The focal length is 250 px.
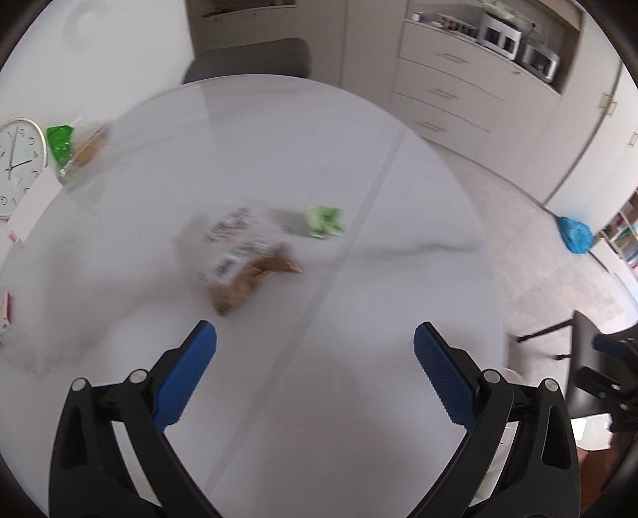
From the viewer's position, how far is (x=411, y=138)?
0.367 m

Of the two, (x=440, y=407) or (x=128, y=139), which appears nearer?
(x=440, y=407)

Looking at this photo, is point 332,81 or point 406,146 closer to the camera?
point 406,146

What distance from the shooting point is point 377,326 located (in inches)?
8.28

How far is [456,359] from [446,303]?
0.168 meters

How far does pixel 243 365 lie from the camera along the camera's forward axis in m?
0.189

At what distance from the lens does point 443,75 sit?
1105 mm

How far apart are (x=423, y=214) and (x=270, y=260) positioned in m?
0.191

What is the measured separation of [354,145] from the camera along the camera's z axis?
341 millimetres

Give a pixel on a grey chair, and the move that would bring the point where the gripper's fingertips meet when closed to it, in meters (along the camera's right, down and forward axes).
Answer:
(255, 59), offset (-0.194, -0.696, 0.458)

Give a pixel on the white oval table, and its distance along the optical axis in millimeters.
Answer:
[278,159], 319 millimeters

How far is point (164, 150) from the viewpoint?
342 mm

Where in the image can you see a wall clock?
(17, 165)

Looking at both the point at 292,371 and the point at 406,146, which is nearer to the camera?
the point at 292,371

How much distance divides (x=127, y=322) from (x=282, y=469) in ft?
0.675

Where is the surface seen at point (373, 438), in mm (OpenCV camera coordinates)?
(48, 147, 161)

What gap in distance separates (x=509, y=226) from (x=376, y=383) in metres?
1.673

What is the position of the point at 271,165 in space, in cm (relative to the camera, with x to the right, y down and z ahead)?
(-5.8, -12.9, 31.1)

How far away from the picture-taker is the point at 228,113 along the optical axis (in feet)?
1.303

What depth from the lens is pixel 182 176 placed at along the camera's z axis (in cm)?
30.3

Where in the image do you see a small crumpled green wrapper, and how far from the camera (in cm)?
(326, 221), 26.1 cm
